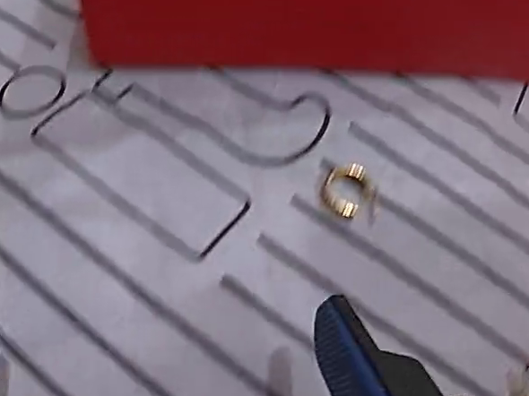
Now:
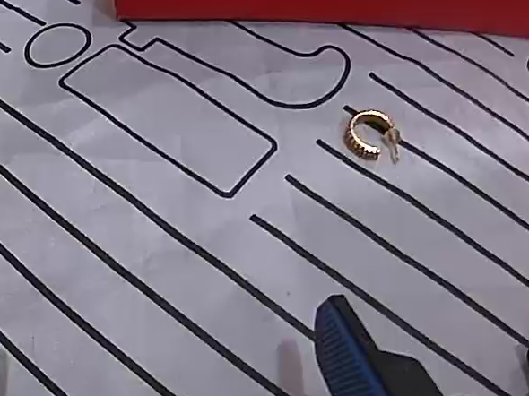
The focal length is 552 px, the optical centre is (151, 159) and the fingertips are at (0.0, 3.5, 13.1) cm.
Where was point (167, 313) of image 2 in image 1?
[135, 378]
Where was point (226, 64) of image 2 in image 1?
[202, 113]
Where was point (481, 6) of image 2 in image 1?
[469, 51]
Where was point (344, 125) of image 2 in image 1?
[320, 181]
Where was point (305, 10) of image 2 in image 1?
[286, 55]
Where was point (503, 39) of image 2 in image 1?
[491, 83]
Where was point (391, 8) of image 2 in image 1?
[375, 53]
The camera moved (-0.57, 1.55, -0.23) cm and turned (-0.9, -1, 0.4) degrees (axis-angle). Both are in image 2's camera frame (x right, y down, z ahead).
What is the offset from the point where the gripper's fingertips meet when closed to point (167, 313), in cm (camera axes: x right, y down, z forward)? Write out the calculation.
Same point in image 1: (135, 378)
Lens distortion: too large to triangulate
Depth ≈ 14.7 cm
Right of the camera = (x - centre x) · depth / focal length = (167 - 151) · 14.7 / 552 = 0.4 cm
Down from the camera = (y - centre y) · depth / focal length = (313 - 159) · 14.7 / 552 = 4.1 cm
From the fingertips = (right, down, depth) - fingertips = (0.4, 4.1, 14.7) - (0.0, 3.5, 13.1) = (0.4, 0.6, 1.6) cm
Is that point where the fingertips would close? maybe
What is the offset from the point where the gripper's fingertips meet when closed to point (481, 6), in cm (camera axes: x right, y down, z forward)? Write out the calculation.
Same point in image 1: (469, 51)
Lens distortion: too large to triangulate
Depth ≈ 18.6 cm
Right of the camera ≈ 13.1 cm
Down from the camera ≈ -6.1 cm
From the fingertips = (right, down, depth) - fingertips = (13.1, -6.1, 18.6) - (0.0, 3.5, 13.1) = (13.1, -9.6, 5.5) cm
Is that point where the fingertips would close? no
